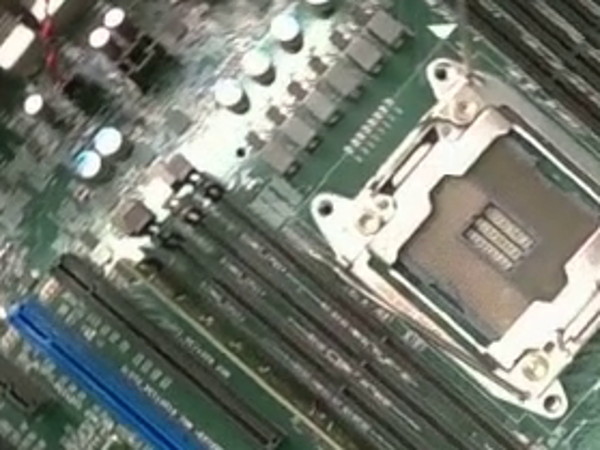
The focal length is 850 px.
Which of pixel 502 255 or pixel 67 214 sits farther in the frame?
pixel 67 214

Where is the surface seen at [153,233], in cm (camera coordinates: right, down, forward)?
(-4.4, 0.3, 26.5)

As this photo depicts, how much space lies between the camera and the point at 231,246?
27.0 centimetres

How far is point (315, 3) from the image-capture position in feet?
0.889

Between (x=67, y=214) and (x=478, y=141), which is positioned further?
(x=67, y=214)

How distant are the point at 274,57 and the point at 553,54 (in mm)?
88

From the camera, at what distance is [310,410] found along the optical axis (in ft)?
0.880

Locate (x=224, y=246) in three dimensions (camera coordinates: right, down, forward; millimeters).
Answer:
(-23, 7, 271)

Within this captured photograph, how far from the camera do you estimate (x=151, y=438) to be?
0.872 feet

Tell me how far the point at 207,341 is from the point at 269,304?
0.024 m

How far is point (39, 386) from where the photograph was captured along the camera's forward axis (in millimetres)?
281

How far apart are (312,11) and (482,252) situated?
0.306 feet

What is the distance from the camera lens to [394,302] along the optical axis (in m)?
0.266

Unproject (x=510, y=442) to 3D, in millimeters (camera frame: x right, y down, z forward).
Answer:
(66, 68, 255)

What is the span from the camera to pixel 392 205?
26.8 cm

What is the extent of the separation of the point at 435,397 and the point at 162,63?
0.451 feet

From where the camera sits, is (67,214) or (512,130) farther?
(67,214)

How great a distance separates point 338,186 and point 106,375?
9.4cm

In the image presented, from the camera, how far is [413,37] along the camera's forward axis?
0.273 metres

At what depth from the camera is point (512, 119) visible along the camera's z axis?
0.866ft

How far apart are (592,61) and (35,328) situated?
193 millimetres
